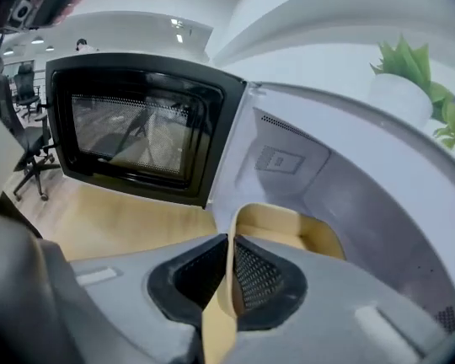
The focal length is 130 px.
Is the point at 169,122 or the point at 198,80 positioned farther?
the point at 169,122

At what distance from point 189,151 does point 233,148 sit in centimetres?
7.2

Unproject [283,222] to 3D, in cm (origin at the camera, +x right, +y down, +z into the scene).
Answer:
(7.3, 5.5, 15.6)

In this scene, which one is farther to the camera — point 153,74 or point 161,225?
point 161,225

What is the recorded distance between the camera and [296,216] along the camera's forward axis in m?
0.154

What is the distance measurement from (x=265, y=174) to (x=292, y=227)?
0.162 metres

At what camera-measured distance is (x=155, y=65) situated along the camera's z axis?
11.3 centimetres

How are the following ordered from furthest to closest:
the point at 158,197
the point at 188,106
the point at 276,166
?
the point at 276,166 > the point at 158,197 > the point at 188,106

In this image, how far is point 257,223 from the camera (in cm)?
15.6

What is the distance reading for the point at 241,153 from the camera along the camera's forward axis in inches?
8.32

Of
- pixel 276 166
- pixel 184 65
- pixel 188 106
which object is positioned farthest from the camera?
pixel 276 166

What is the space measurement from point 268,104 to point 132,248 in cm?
30.0

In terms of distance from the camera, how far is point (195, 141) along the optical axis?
0.195 metres

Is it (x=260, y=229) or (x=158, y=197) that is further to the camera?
(x=158, y=197)

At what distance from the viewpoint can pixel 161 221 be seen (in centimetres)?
23.5

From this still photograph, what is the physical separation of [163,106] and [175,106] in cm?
1.8

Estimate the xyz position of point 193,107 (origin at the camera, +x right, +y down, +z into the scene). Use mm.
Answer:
(-51, -107, 165)

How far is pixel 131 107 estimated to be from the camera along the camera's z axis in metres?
0.151

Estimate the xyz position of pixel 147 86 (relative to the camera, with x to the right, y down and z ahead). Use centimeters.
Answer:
(-11.2, -12.6, 13.2)

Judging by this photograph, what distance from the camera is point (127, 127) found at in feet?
0.561

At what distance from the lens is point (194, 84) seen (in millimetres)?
138

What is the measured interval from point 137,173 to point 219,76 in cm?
22.3

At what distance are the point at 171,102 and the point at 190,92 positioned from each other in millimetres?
34
